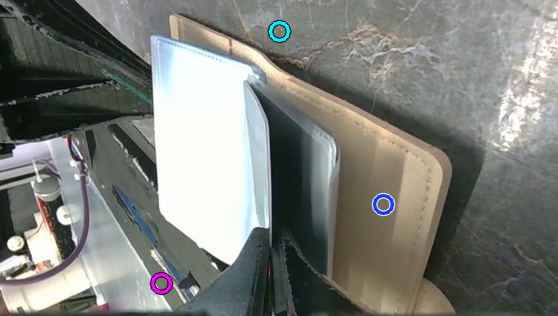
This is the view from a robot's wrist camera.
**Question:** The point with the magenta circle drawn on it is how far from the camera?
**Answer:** about 0.357 m

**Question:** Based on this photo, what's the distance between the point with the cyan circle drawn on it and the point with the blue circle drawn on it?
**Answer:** about 0.067 m

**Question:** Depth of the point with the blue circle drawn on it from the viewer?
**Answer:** about 0.115 m

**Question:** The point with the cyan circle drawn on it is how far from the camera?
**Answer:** about 0.144 m

